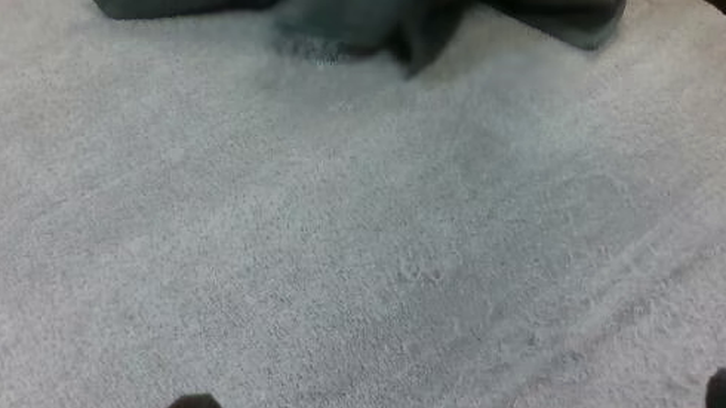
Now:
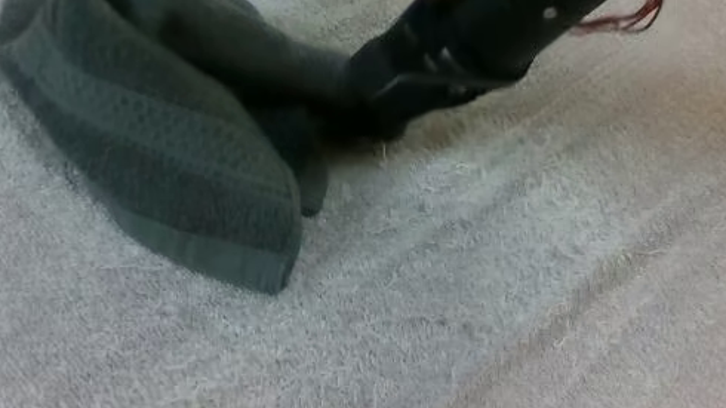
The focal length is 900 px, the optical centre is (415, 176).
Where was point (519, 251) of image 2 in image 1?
[634, 386]
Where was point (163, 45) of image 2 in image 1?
moved
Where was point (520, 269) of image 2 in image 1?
[637, 405]
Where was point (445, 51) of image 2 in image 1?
moved
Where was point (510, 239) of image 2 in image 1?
[624, 374]
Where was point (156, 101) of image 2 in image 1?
moved
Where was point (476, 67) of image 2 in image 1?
moved
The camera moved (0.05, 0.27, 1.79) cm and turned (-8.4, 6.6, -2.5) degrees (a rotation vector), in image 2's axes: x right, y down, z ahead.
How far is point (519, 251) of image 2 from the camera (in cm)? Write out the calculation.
Same point in image 1: (634, 386)
Lens distortion: small
With the camera's turn undone = (634, 386) rotated by (8.4, -6.6, 2.5) degrees = (517, 254)
Parallax in y = 254 - 251 = 3 px, too small to triangulate
Depth ≈ 41.7 cm
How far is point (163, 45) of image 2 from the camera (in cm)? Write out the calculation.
Same point in image 1: it moved, so can't triangulate
Depth ≈ 35.0 cm
